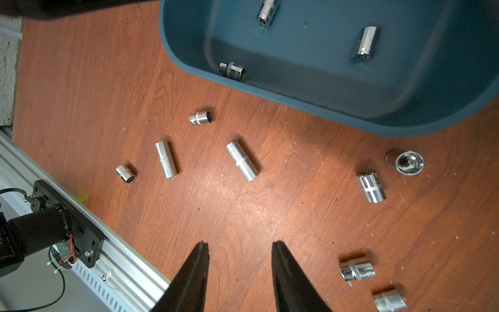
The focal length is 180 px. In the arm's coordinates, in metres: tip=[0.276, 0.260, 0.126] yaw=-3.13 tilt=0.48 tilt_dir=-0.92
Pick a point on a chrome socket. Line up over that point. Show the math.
Chrome socket: pixel (123, 171)
Going straight down, the gripper lands at: (273, 192)
Error right in the picture: about -0.232 m
Error up in the picture: about 0.009 m
Picture right, in the arm's axes = (cos(yaw), sin(yaw)) = (cos(-3.13), sin(-3.13)) = (-1.000, -0.012)
Picture up, in the arm's axes = (-sin(yaw), cos(yaw)) = (0.012, -1.000)
Move = error right * picture right + error up * picture up = -0.232 * (-1.000, -0.012) + 0.009 * (0.012, -1.000) = (0.232, -0.006) m
Target = tip + move = (0.276, 0.260) + (0.232, -0.006) = (0.508, 0.254) m
Length of the move = sqrt(0.232^2 + (-0.006)^2) = 0.232 m
Lined up before moving (within 0.02 m)? 0.232 >= 0.02, so no
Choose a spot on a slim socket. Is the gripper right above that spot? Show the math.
Slim socket: pixel (162, 146)
Going straight down, the gripper lands at: (273, 192)
Error right in the picture: about -0.150 m
Error up in the picture: about 0.047 m
Picture right, in the arm's axes = (cos(yaw), sin(yaw)) = (cos(-3.13), sin(-3.13)) = (-1.000, -0.012)
Picture up, in the arm's axes = (-sin(yaw), cos(yaw)) = (0.012, -1.000)
Move = error right * picture right + error up * picture up = -0.150 * (-1.000, -0.012) + 0.047 * (0.012, -1.000) = (0.151, -0.045) m
Target = tip + move = (0.276, 0.260) + (0.151, -0.045) = (0.427, 0.215) m
Length of the move = sqrt(0.151^2 + (-0.045)^2) = 0.158 m
Lined up (within 0.02 m)? 0.158 >= 0.02, so no
